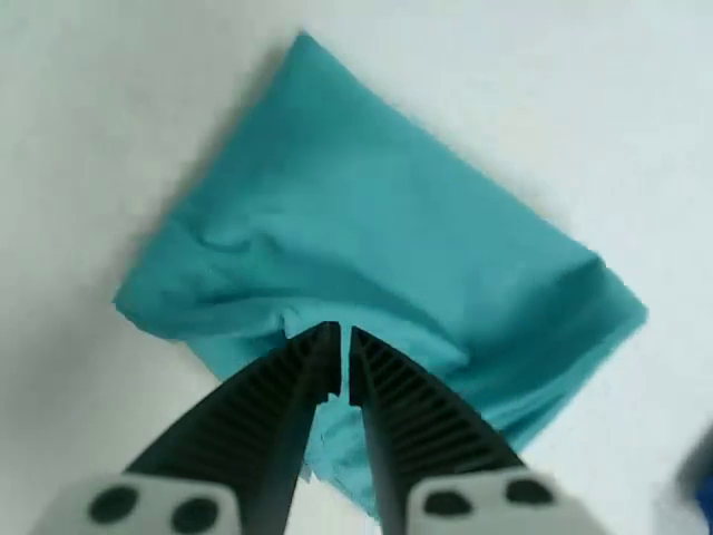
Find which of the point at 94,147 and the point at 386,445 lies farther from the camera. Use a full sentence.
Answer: From the camera's viewpoint, the farther of the point at 94,147 and the point at 386,445 is the point at 94,147.
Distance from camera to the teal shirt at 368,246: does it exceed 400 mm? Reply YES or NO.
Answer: NO.
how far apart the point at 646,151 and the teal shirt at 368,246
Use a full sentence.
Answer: The distance separating the point at 646,151 and the teal shirt at 368,246 is roughly 128 mm.
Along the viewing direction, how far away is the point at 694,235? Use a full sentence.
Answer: The camera sees the point at 694,235 at a depth of 223 mm.
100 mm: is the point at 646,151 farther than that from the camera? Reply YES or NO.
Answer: YES.
